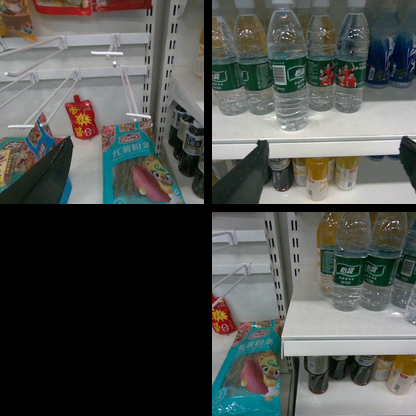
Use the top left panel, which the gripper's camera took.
Operator: Looking at the red pouch at [80, 122], how wide is it?
Robot: About 92 mm.
Operator: What is the distance between the camera and the red pouch at [80, 122]?
Robot: About 627 mm.
